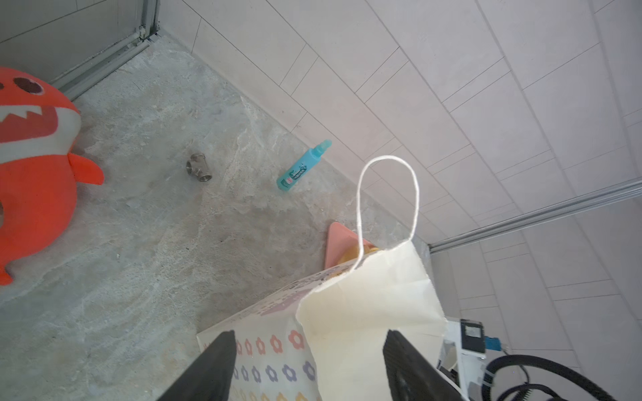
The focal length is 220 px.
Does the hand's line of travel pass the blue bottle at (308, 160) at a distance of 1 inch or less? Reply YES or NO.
NO

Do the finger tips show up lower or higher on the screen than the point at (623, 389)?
Higher

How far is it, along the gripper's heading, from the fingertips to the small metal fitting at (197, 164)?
35 centimetres

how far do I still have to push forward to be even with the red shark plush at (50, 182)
19 centimetres

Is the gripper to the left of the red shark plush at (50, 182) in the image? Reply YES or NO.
NO

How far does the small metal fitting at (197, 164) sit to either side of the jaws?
Left 21 centimetres

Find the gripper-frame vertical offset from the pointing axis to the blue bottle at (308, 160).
Down 4 centimetres

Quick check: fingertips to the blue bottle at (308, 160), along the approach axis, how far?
41 centimetres

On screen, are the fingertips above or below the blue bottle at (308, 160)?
Below

